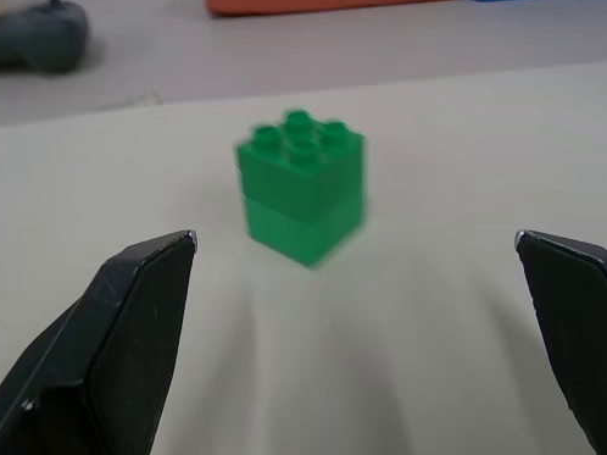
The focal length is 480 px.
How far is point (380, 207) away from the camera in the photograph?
18.9 centimetres

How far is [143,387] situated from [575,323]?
2.84 inches

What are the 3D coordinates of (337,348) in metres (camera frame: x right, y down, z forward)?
(0.010, 0.034, 0.136)

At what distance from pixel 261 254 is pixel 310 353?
0.160ft

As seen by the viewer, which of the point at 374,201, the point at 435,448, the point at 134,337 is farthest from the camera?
the point at 374,201

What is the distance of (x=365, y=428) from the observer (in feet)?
0.379

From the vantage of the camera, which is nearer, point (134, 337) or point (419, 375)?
point (134, 337)

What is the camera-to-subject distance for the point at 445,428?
0.112 metres

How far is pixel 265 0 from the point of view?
0.417 metres

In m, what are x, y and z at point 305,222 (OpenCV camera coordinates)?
(0.001, -0.001, 0.150)

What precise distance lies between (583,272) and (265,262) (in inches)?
4.33

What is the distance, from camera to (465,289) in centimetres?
14.9

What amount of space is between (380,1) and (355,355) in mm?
388

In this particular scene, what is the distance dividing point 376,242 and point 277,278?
0.127 feet

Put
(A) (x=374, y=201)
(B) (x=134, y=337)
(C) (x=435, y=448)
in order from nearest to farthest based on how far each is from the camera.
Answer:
(B) (x=134, y=337)
(C) (x=435, y=448)
(A) (x=374, y=201)

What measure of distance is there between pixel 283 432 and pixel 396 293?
0.057m

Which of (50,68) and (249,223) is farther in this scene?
(50,68)

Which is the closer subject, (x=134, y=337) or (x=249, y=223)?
(x=134, y=337)

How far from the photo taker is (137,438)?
0.235ft

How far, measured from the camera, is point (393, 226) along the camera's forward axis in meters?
0.180

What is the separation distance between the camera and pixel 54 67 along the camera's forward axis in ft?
1.047

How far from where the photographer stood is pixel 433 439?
0.111m

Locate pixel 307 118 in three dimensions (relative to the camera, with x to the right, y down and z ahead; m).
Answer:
(0.002, -0.035, 0.154)
